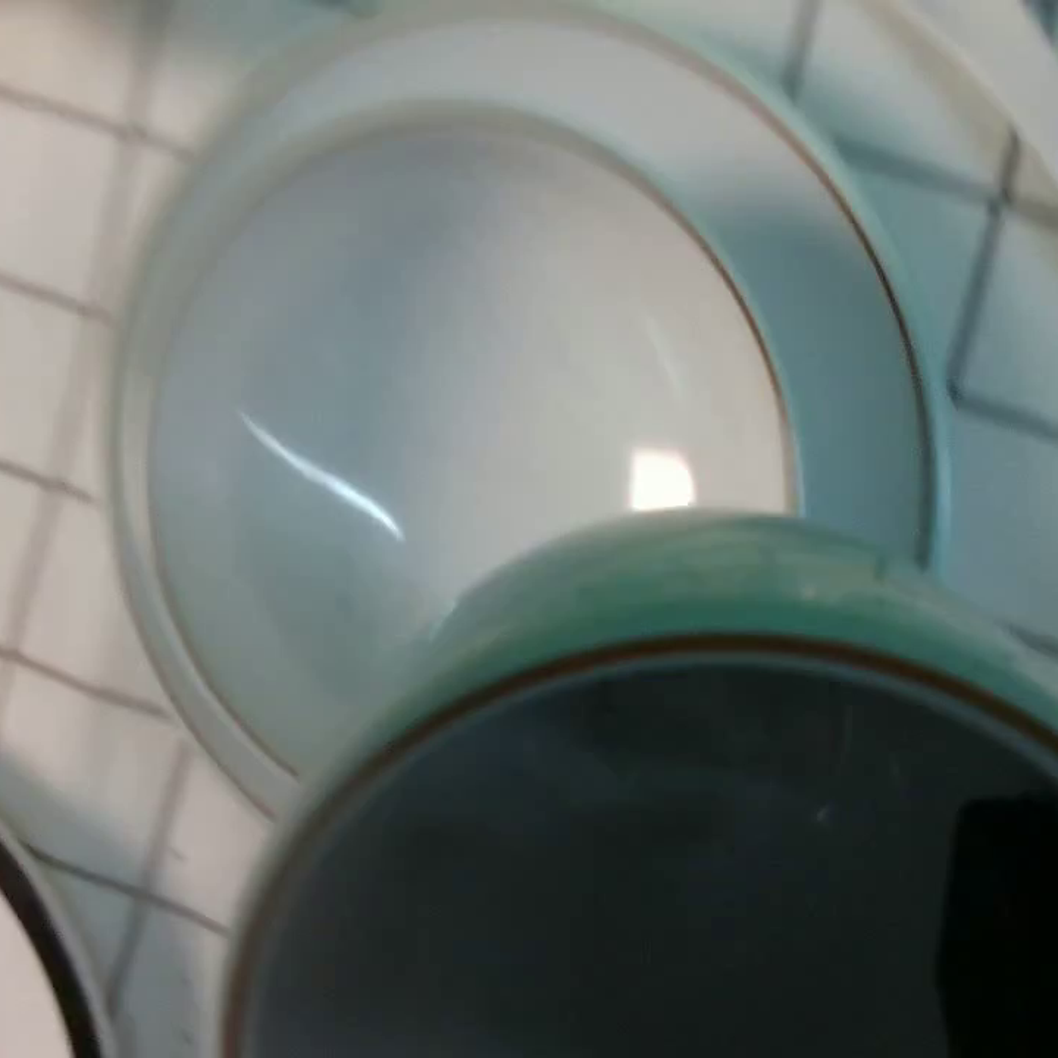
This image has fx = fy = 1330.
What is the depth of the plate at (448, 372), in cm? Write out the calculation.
Actual size: about 17.0 cm
Edges: (112, 491), (865, 213)
Apparent size = sqrt((865 - 112)^2 + (491 - 213)^2) = 803 px
Distance from the camera = focal length * actual size / apparent size = 1330 * 17.0 / 803 = 28.2 cm
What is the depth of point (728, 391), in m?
0.27
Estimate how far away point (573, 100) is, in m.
0.27
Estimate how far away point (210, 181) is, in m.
0.28
